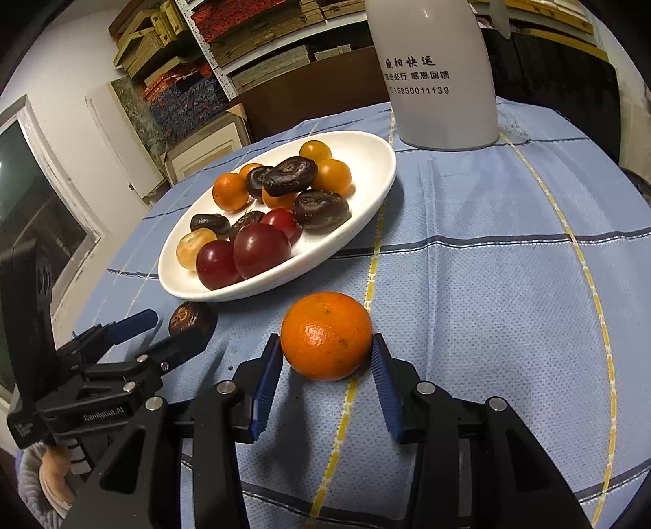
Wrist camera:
The distance from the camera to the spot at (350, 133) is 25.1 cm.
From the look of it, the spot at (258, 98) is 89.1 cm from the camera.
Behind the spot at (442, 193), at a greater camera distance, sits the spot at (160, 136), by 96.0 cm.
Comparing the spot at (466, 332) with the spot at (472, 92), the object at greater depth is the spot at (472, 92).
The depth of the spot at (302, 358) is 10.6 cm.
